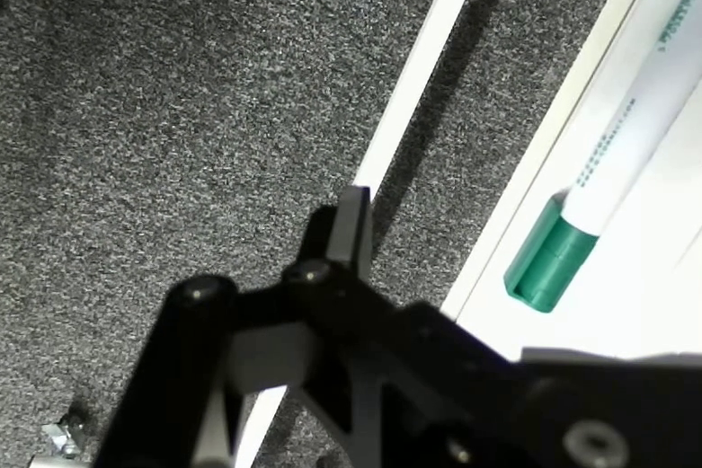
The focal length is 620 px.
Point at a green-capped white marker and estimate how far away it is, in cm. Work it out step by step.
Position in the image: (657, 79)
Endpoints: (632, 85), (676, 113)
Apparent span = √((676 - 632)² + (113 - 85)²) = 52 px
True span ≈ 1.6 cm
Distance from the camera = focal length · true span / apparent span = 620 · 1.6 / 52 = 19.1 cm
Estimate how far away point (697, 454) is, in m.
0.078
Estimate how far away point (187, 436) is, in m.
0.081
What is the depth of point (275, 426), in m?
1.103
